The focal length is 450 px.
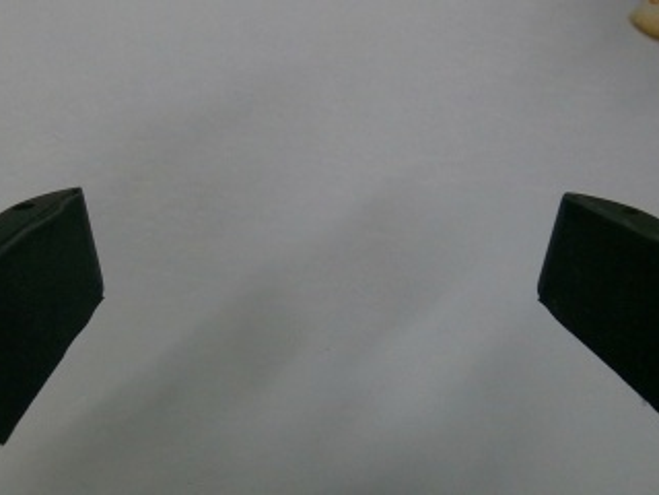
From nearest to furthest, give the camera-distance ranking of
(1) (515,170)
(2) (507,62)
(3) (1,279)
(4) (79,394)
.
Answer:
(3) (1,279)
(4) (79,394)
(1) (515,170)
(2) (507,62)

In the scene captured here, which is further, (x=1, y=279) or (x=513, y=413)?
(x=513, y=413)

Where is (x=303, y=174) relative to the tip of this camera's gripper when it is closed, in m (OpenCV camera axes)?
(-0.006, -0.023, 0.062)

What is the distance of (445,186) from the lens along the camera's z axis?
0.18 metres

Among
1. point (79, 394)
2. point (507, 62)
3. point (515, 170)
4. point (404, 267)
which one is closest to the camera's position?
point (79, 394)

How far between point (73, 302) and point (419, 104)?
0.15m

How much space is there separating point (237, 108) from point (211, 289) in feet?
0.25

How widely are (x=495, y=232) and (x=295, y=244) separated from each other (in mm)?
75

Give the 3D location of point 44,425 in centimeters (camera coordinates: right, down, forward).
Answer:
(-8.5, 5.3, 12.6)

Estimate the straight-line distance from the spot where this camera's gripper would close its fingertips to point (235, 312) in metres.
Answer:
0.06

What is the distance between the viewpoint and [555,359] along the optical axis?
0.16 meters

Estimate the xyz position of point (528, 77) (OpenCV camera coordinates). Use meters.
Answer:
(0.087, -0.075, 0.202)

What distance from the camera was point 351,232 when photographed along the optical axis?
0.16 metres

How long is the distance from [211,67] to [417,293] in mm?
123

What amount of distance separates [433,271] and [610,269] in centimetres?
8.5

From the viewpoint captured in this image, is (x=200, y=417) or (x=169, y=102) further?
(x=169, y=102)

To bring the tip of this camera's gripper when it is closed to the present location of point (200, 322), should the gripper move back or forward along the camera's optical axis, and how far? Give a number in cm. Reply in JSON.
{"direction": "forward", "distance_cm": 3.6}

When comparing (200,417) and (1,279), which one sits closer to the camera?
(1,279)

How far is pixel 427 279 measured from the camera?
16.1 centimetres

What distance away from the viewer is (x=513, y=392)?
151mm

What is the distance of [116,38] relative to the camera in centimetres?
18.1

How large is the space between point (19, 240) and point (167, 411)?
0.282 ft

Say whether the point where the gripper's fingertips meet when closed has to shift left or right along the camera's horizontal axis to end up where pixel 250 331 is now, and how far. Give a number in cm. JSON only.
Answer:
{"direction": "left", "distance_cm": 2.2}

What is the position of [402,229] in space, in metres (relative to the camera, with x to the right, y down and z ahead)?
(0.026, -0.006, 0.167)

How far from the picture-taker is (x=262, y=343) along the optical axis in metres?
0.14

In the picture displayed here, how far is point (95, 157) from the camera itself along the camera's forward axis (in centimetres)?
16.0

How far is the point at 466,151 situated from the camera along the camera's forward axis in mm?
183
